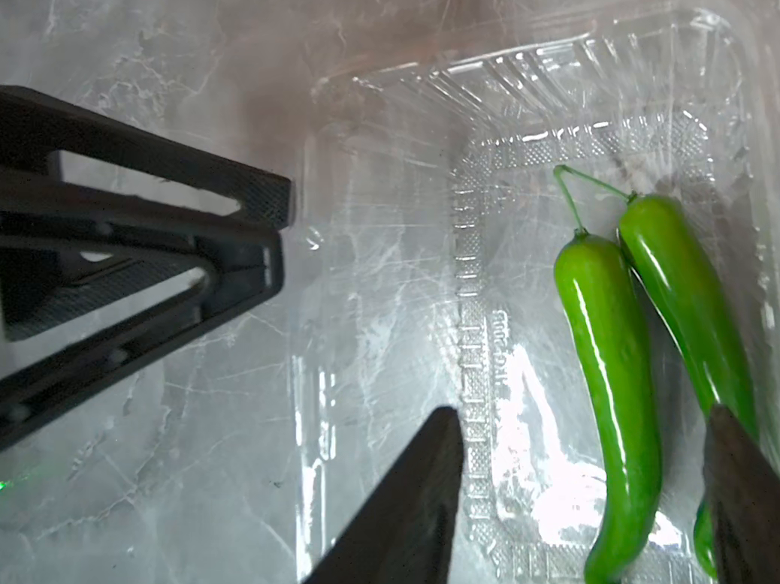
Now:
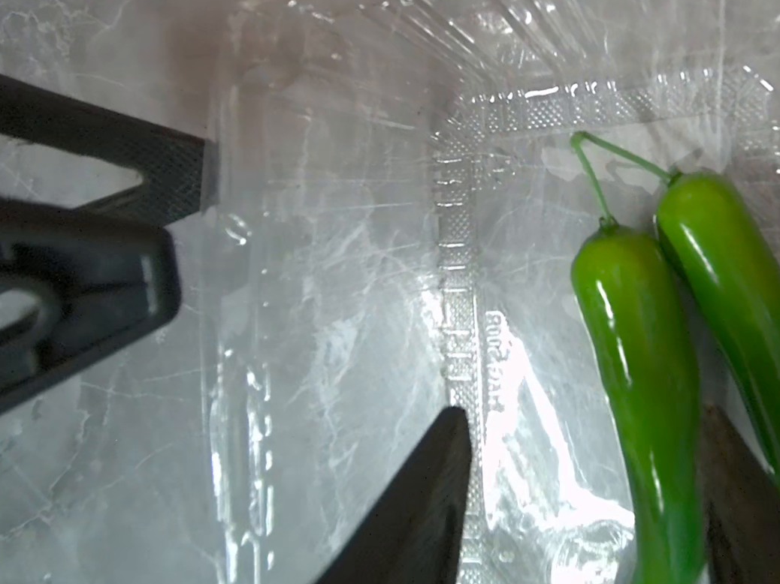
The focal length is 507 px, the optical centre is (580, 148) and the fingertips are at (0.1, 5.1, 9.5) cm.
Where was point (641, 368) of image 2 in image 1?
[607, 351]
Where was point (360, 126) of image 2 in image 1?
[395, 165]
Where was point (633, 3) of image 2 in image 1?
[600, 69]
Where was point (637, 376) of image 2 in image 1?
[605, 359]
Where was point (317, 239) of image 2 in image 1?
[359, 258]
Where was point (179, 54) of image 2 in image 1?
[251, 113]
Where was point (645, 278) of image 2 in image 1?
[609, 279]
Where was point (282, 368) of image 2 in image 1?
[331, 362]
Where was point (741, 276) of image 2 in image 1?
[682, 276]
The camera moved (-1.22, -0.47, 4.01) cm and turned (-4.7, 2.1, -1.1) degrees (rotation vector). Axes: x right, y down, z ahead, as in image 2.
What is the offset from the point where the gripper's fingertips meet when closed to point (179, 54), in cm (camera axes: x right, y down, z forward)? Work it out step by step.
In image 1: (251, 113)
Lens distortion: small
Corrected for the turn = (251, 113) rotated by (4.7, -2.1, 1.1) degrees = (222, 63)
Disparity in x = 222 - 179 = 43 px
Pixels from centre = 222 - 580 = -358 px
Depth = (focal length * move right - pixels from centre * move ahead) / disparity = (507 * (-1.22) - (-358) * 4.01) / 43 = (-618.54 - (-1435.58)) / 43 = 817.04 / 43 = 19.0 cm
Right of the camera: about -15.1 cm
Down from the camera: about -3.3 cm
From the fingertips = (right, down, depth) - fingertips = (-15.1, -3.3, 19.0) - (0.1, 5.1, 9.5) = (-15.2, -8.4, 9.5) cm
Would closing now pinch that exact spot? no
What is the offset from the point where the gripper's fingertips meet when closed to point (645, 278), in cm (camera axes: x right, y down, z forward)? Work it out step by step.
In image 1: (609, 279)
Lens distortion: small
Corrected for the turn = (609, 279) rotated by (4.7, -2.1, 1.1) degrees = (588, 236)
Disparity in x = 588 - 645 = -57 px
Pixels from centre = 588 - 580 = 8 px
Depth = (focal length * move right - pixels from centre * move ahead) / disparity = (507 * (-1.22) - 8 * 4.01) / (-57) = (-618.54 - 32.08) / (-57) = -650.62 / (-57) = 11.4 cm
Right of the camera: about 1.4 cm
Down from the camera: about 2.7 cm
From the fingertips = (right, down, depth) - fingertips = (1.4, 2.7, 11.4) - (0.1, 5.1, 9.5) = (1.3, -2.4, 1.9) cm
Would closing now pinch that exact spot? no
